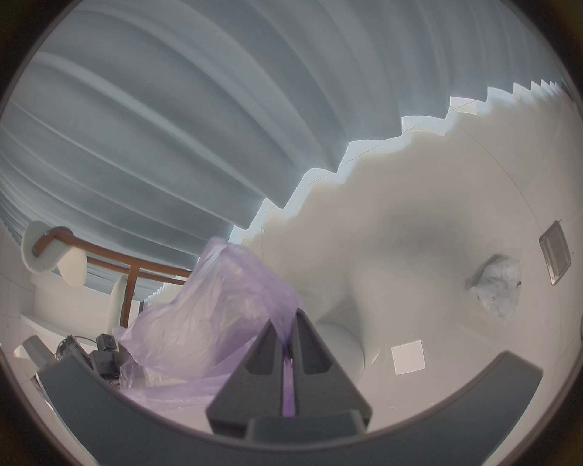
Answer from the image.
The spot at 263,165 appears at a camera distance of 40.4cm.
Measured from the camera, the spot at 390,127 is 31.0cm away.
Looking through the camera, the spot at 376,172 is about 38.8cm away.
